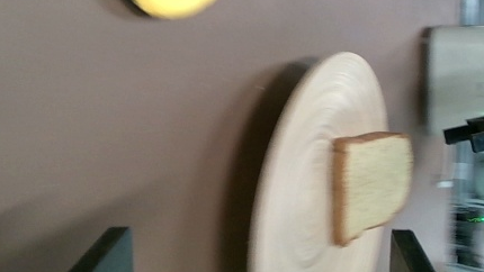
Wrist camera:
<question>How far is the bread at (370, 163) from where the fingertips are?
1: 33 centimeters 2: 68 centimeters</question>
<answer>1</answer>
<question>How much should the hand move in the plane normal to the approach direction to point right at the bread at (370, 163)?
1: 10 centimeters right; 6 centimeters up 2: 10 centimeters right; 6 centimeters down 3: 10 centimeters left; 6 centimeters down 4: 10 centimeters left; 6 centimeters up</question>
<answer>2</answer>
